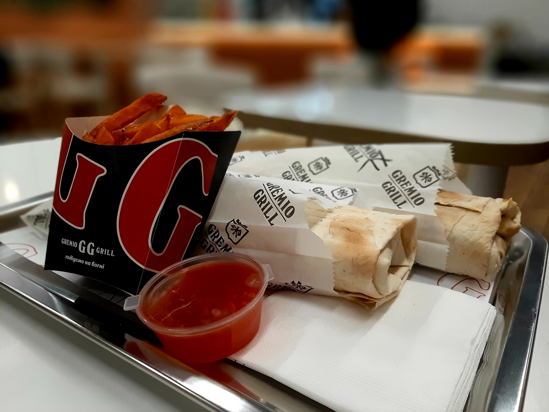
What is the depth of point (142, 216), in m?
0.26
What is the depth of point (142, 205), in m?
0.26
